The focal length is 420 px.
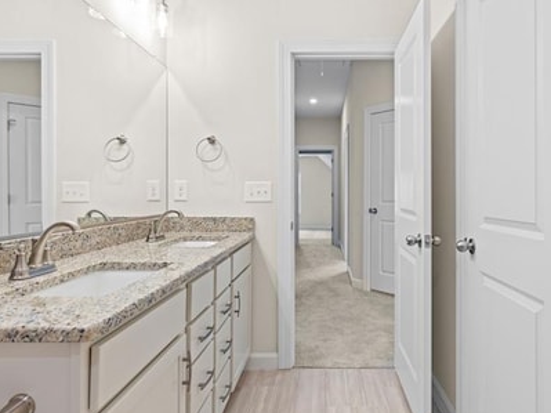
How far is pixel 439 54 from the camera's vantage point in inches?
81.7

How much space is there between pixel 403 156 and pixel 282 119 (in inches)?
33.5

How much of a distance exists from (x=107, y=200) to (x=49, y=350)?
54.6 inches

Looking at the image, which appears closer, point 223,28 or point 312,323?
point 223,28

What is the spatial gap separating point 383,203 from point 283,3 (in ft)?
8.55

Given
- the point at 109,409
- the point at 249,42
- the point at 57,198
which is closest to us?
the point at 109,409

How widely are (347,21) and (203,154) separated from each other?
125 centimetres

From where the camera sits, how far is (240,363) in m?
2.37

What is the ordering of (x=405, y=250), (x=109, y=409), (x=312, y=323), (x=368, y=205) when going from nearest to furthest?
(x=109, y=409) < (x=405, y=250) < (x=312, y=323) < (x=368, y=205)

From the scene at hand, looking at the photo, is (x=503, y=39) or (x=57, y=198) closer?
(x=503, y=39)

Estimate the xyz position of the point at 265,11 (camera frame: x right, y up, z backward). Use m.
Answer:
(-0.05, 1.25, -2.66)

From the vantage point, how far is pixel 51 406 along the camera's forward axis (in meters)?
0.89

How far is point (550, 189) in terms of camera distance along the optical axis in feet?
3.52

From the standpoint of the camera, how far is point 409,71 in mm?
2013

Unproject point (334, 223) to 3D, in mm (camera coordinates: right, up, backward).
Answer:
(1333, -358, -9029)

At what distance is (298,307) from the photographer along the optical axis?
417 cm

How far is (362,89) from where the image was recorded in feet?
15.6

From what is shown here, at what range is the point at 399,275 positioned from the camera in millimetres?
2347

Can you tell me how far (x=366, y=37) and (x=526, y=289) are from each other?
192 cm

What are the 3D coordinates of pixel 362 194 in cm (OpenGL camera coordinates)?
(106, 15, -489)

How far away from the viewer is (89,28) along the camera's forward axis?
199 cm

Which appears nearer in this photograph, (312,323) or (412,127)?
(412,127)

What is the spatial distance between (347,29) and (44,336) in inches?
93.7
